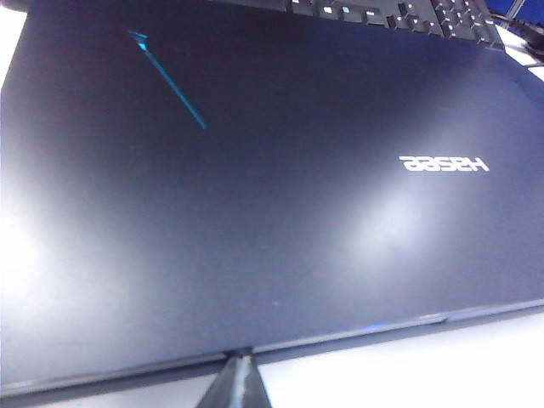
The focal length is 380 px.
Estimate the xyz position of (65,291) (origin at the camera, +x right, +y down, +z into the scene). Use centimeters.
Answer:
(-5.2, 2.1, 9.4)

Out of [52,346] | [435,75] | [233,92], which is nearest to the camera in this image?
[52,346]

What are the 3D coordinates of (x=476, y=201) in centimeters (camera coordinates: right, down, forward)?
(8.3, -0.1, 16.3)

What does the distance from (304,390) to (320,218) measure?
0.054 m

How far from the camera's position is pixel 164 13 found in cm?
21.5

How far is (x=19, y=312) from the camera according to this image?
0.290 feet

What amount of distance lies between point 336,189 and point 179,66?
0.095 m

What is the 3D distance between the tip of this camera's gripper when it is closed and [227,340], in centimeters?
0.6

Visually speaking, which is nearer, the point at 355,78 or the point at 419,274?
the point at 419,274

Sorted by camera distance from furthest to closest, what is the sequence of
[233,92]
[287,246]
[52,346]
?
[233,92]
[287,246]
[52,346]

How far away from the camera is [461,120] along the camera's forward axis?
21.3 cm

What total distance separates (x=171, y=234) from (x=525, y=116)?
0.232m

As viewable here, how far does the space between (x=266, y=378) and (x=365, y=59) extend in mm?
197

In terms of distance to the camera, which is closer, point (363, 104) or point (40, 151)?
point (40, 151)

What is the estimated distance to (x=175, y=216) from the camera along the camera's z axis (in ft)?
0.386

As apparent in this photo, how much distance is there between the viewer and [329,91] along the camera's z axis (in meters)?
0.197

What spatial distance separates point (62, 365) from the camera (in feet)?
0.275

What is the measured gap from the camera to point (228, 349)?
0.095 metres

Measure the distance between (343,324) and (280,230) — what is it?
35 mm

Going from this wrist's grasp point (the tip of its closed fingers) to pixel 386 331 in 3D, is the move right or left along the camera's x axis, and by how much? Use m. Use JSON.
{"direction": "right", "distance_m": 0.043}

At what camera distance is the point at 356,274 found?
0.121 m

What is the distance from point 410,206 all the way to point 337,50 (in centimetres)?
12.9

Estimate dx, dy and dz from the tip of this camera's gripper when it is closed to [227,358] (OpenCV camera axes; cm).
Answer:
(-0.4, 0.1, 0.2)

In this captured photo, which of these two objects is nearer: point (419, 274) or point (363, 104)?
point (419, 274)

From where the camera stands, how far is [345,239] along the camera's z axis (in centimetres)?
13.0

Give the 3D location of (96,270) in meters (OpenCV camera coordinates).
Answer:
(-0.047, 0.017, 0.100)
